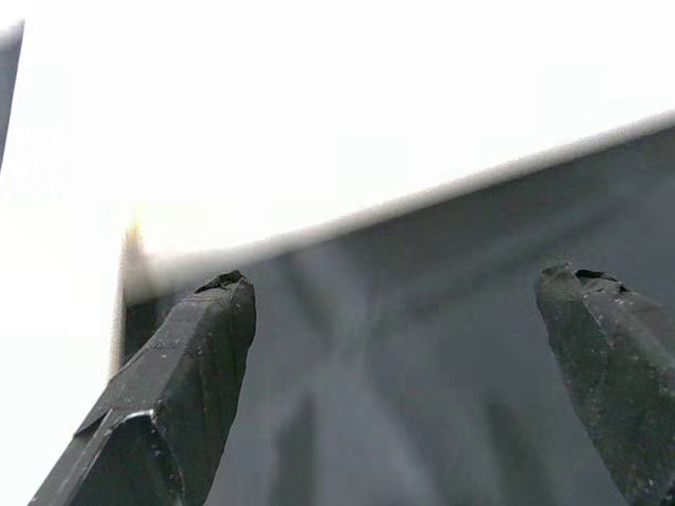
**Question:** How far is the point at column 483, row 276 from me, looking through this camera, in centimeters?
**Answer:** 18.1 centimeters.

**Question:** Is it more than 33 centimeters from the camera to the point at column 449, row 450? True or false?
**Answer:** False.

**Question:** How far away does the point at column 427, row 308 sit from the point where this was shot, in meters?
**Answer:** 0.176 meters.

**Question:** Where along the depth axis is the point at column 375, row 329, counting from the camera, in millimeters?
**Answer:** 173 millimeters.

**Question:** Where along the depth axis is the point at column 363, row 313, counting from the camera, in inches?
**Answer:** 6.9 inches.

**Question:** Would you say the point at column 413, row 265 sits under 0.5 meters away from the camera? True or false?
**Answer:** True.

